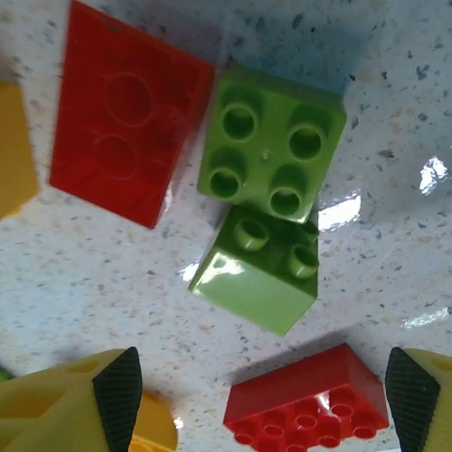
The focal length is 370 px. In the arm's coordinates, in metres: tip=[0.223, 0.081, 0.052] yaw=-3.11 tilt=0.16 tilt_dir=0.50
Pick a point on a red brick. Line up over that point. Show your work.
Red brick: pixel (308, 406)
Where the gripper would land: (270, 322)
Gap right in the image ~ 0.013 m
Gap up in the image ~ -0.058 m
Image right, in the arm's axes = (cos(yaw), sin(yaw)) = (cos(-3.11), sin(-3.11)) = (-1.000, -0.032)
Image up, in the arm's axes = (-sin(yaw), cos(yaw)) = (0.032, -1.000)
Move = gap right * image right + gap up * image up = 0.013 * (-1.000, -0.032) + (-0.058) * (0.032, -1.000) = (-0.015, 0.058) m
New position = tip + move = (0.223, 0.081) + (-0.015, 0.058) = (0.208, 0.139) m
Length of the move = sqrt((-0.015)**2 + 0.058**2) = 0.060 m
Lined up already (within 0.02 m)? 0.060 >= 0.02, so no
